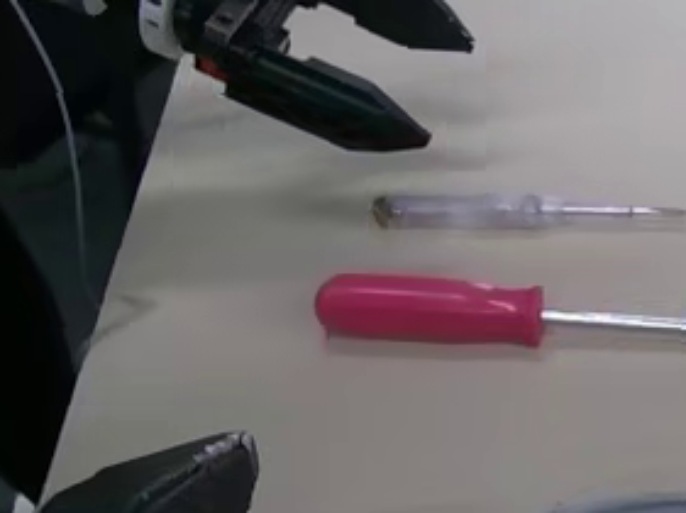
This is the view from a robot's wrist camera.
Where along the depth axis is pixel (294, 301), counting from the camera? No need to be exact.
About 40 centimeters

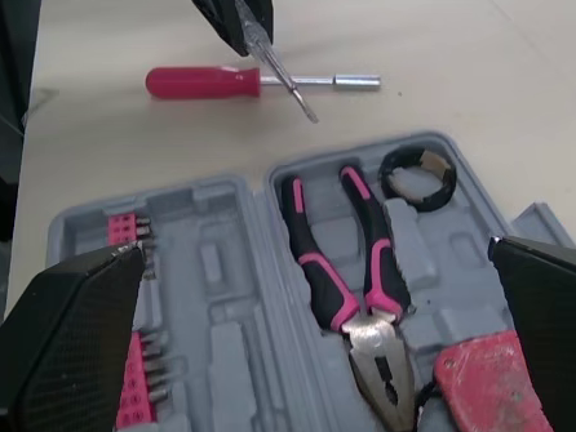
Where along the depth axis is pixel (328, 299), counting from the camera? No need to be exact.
About 25 centimeters

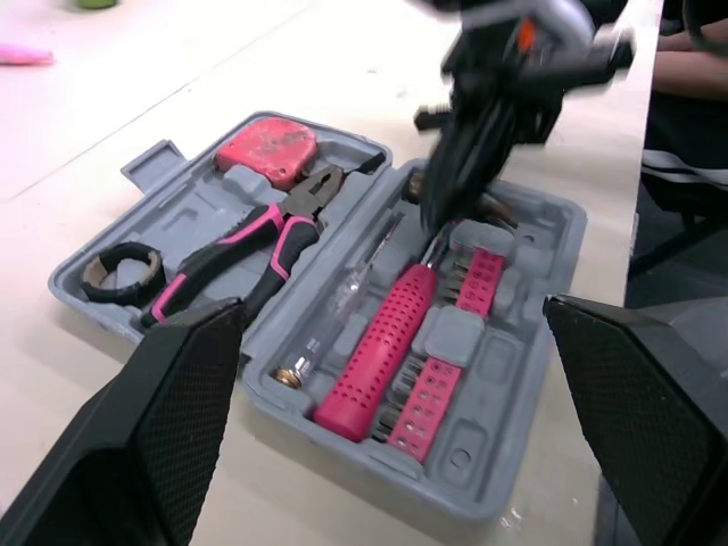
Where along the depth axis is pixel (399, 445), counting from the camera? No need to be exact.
About 18 centimeters

